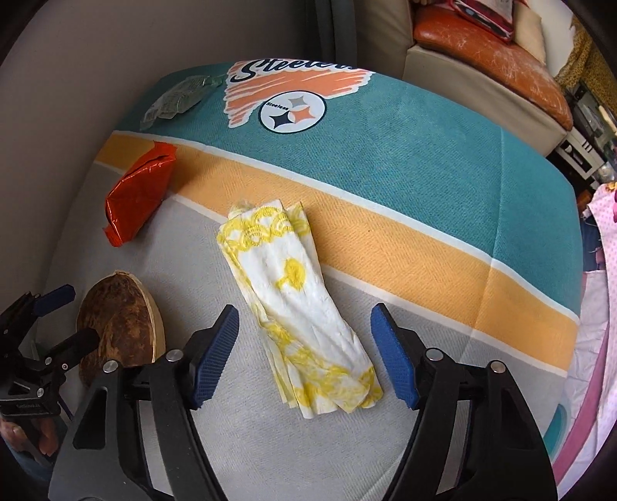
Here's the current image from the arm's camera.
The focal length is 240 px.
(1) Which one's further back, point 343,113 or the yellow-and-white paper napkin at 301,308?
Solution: point 343,113
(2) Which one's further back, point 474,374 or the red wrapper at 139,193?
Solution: red wrapper at 139,193
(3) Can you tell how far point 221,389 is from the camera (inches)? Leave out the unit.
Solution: 5.0
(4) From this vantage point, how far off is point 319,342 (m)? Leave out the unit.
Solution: 0.110
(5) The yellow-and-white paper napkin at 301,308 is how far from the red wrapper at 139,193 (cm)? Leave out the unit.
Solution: 15.3
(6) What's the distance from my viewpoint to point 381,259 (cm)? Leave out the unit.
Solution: 14.0
